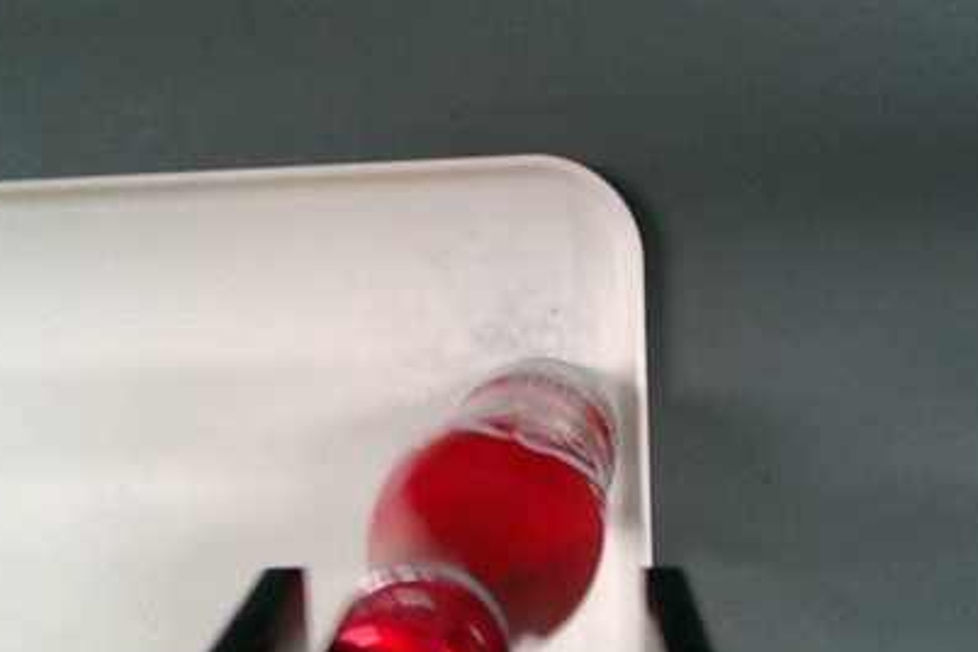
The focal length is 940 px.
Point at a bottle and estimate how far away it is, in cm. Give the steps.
Location: (490, 519)
Edges: (376, 506), (550, 634)
Size in pixels = sqrt((550 - 376)^2 + (634 - 506)^2) = 216 px
Actual size: about 4.1 cm
Depth = focal length * actual size / size in pixels = 940 * 4.1 / 216 = 17.8 cm
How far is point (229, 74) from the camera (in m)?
0.314
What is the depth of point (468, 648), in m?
0.126
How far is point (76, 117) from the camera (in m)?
0.319
